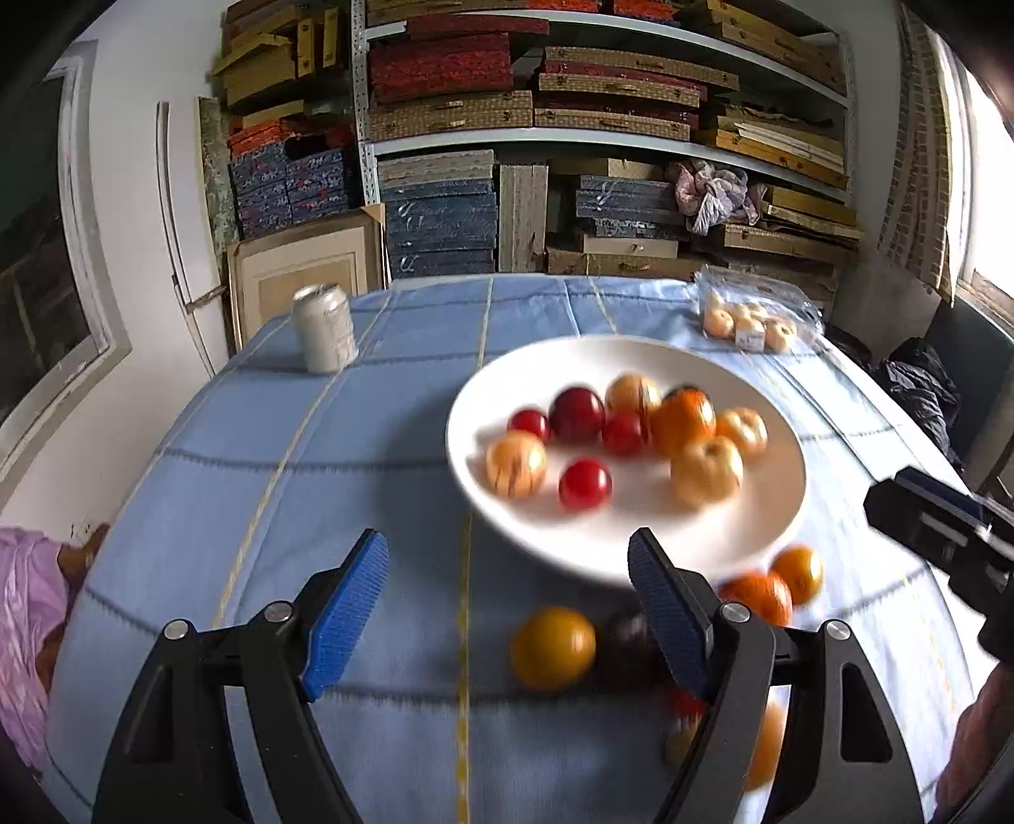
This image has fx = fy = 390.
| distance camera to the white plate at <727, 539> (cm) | 20.2 |
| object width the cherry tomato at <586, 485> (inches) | 1.2 |
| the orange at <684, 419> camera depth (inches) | 9.3 |
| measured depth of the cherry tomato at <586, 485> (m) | 0.215 |
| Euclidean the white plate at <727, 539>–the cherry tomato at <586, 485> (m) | 0.095 |
